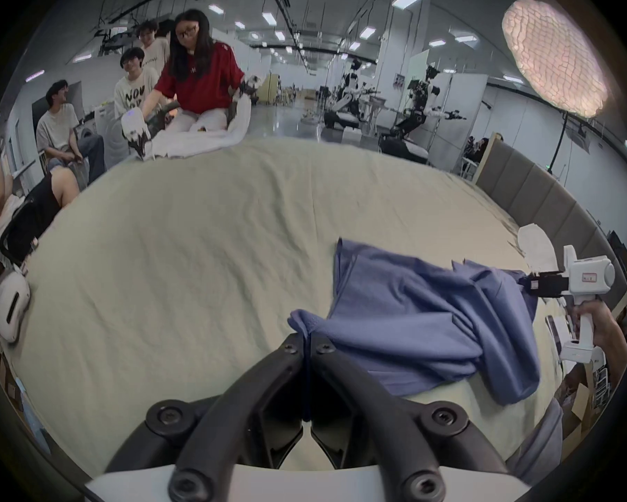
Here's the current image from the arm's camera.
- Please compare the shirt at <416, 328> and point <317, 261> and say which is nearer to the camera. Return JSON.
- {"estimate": "shirt at <416, 328>"}
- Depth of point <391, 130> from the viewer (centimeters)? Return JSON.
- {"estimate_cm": 225.2}
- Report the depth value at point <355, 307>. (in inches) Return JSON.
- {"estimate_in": 10.2}
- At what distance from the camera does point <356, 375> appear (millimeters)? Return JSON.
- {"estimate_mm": 67}
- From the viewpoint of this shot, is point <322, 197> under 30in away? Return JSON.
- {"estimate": true}
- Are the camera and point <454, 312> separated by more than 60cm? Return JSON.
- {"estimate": false}
